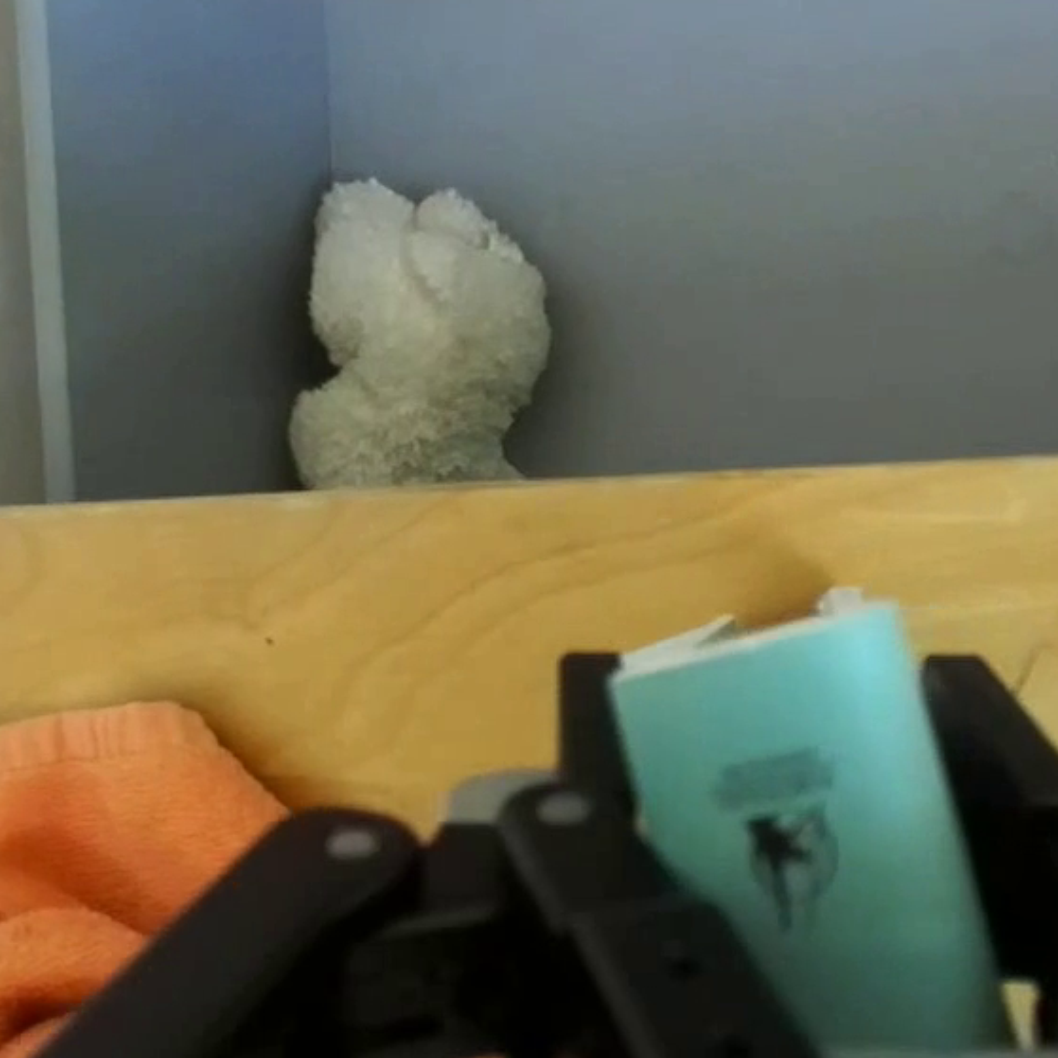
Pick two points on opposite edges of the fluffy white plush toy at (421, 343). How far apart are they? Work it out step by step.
Actual span ≈ 8.8 cm
Edge pixels: (310, 330), (547, 359)
Span in the image = √((547 - 310)² + (359 - 330)²) = 239 px
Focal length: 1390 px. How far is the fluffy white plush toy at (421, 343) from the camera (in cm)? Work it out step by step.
Depth = focal length · actual span / span in the image = 1390 · 8.8 / 239 = 51.2 cm
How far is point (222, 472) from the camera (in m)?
0.512
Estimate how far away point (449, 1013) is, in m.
0.118
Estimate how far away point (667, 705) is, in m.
0.137
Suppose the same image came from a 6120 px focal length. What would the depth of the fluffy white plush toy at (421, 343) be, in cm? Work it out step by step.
Depth = focal length · actual span / span in the image = 6120 · 8.8 / 239 = 225.3 cm
